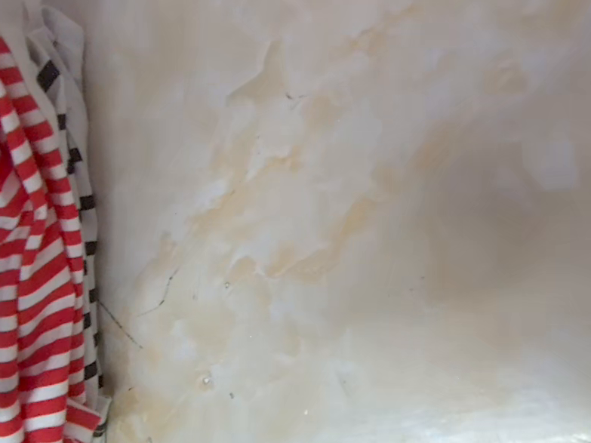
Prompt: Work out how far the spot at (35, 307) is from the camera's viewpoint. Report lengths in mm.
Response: I'd estimate 199 mm.

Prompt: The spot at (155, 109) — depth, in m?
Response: I'd estimate 0.207 m.

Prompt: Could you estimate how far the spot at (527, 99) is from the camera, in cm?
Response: Around 13.5 cm.

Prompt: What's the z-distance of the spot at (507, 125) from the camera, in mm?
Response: Roughly 138 mm.

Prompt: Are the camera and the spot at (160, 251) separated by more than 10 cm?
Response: Yes

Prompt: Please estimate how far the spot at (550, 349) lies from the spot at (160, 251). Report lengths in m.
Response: Looks like 0.146 m.

